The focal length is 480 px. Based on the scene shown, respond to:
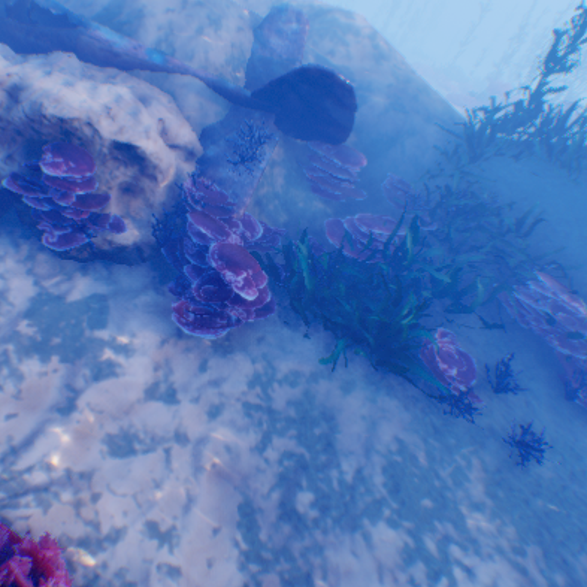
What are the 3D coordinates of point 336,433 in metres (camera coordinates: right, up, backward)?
(0.53, -1.82, -6.44)

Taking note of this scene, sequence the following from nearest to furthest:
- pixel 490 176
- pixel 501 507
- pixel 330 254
pixel 501 507
pixel 330 254
pixel 490 176

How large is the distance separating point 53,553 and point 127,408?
2315 mm

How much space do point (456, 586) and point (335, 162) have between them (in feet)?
22.0

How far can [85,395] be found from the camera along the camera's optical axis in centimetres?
577

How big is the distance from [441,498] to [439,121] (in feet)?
26.8

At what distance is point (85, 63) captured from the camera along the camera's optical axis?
26.1 ft

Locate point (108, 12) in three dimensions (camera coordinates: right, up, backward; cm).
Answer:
(-353, 535, -852)

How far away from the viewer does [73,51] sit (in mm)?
7943

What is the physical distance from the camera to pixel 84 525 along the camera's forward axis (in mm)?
4534

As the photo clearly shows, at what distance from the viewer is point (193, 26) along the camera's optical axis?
8.43 metres

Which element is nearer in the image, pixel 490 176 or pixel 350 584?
pixel 350 584

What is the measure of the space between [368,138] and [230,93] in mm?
3499

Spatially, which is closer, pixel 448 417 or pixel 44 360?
pixel 44 360

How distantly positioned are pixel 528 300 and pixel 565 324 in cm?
63

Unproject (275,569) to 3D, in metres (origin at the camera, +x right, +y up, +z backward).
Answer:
(-0.22, -2.86, -5.13)

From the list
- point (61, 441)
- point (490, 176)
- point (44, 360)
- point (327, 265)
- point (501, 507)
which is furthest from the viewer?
point (490, 176)

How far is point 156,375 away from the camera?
6.32 metres

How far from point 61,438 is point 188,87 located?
616cm

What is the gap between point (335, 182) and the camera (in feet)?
31.4

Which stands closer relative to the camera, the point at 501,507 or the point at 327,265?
the point at 501,507

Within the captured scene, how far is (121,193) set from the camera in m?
7.13

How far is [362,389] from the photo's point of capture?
274 inches
